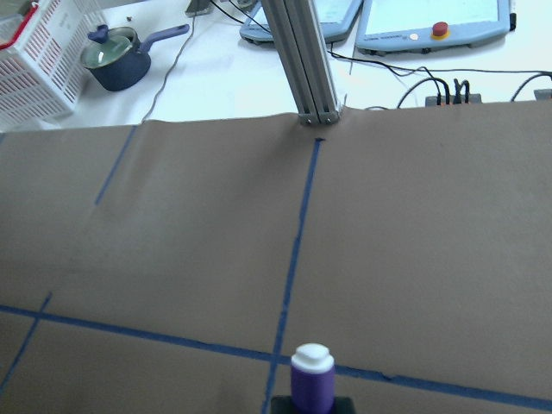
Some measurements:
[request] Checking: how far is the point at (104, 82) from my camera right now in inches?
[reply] 42.9 in
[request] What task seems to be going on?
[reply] Moving a held object
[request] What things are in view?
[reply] There is a purple object with a white top, a lidded pot, a white basket with a red handle, a metal post, cables, two pale blue control panels and a brown surface with blue tape lines.
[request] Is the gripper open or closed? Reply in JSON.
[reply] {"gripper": "closed"}
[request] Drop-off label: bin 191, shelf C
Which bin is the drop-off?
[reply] The drop-off is bin 191.
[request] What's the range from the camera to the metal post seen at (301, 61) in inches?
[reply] 22.1 in
